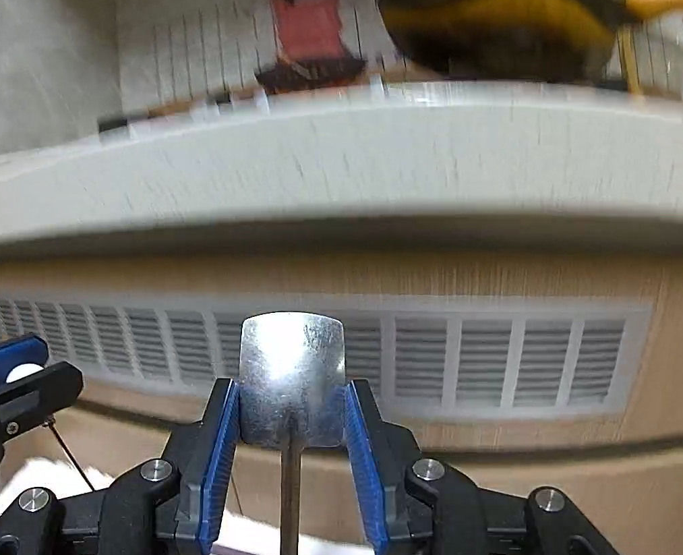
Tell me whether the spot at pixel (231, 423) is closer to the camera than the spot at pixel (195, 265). Yes.
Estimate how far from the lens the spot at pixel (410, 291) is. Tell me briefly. It's roughly 22.0 cm from the lens.
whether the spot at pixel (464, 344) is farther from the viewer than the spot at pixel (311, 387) Yes.
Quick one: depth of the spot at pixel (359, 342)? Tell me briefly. The depth is 23.4 cm.
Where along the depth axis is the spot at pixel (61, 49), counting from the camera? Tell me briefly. 58.0 cm.
